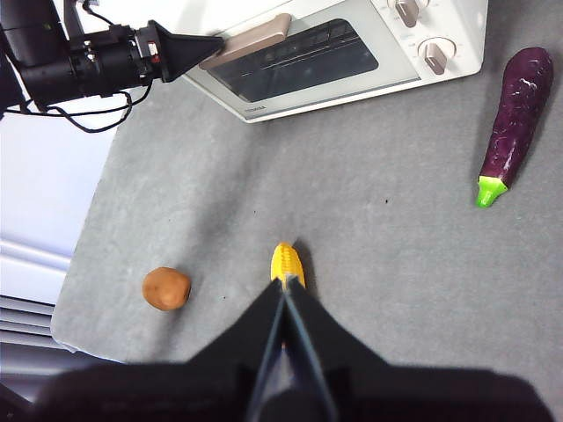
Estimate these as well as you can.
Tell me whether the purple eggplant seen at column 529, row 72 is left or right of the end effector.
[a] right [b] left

a

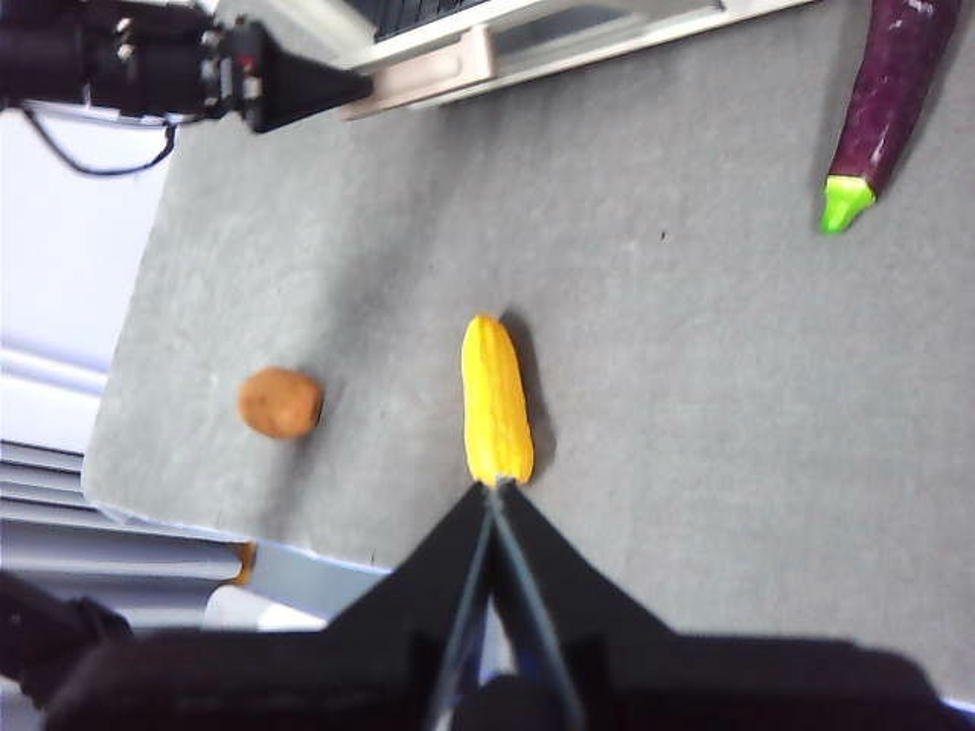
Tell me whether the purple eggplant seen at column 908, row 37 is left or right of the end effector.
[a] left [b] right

b

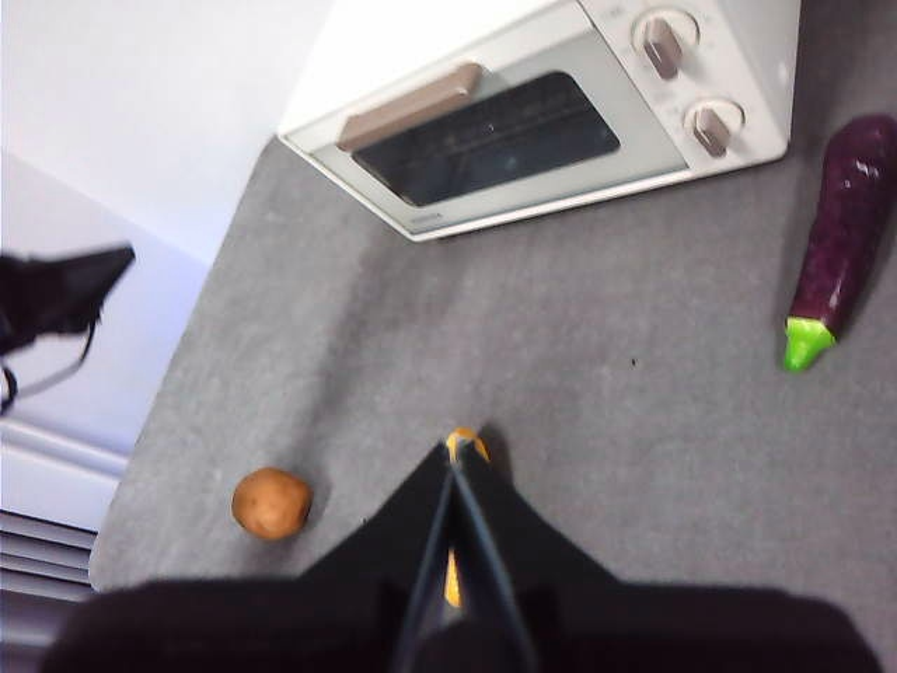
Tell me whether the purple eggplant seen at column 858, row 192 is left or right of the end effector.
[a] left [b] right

b

